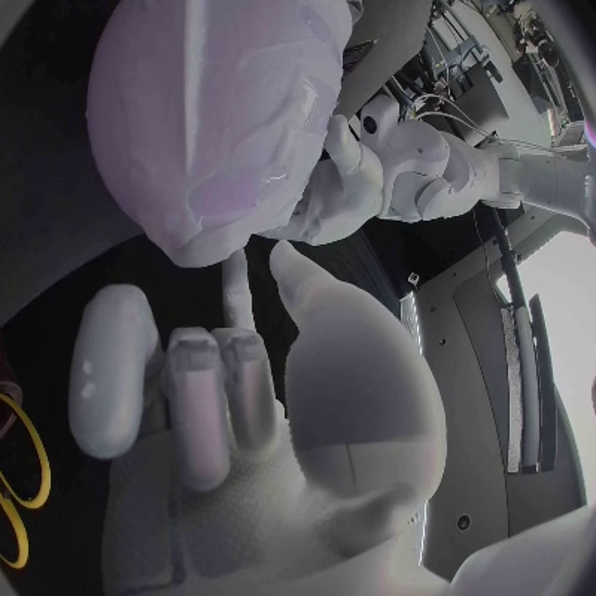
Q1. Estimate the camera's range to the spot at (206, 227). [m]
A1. Roughly 0.097 metres from the viewpoint.

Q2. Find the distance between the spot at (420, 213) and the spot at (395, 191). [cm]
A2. Just about 4.2 centimetres.

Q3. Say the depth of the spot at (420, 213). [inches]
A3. 9.1 inches or so.

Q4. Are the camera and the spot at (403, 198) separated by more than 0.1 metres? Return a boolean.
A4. true

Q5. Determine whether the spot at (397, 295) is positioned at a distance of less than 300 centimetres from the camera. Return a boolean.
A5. true

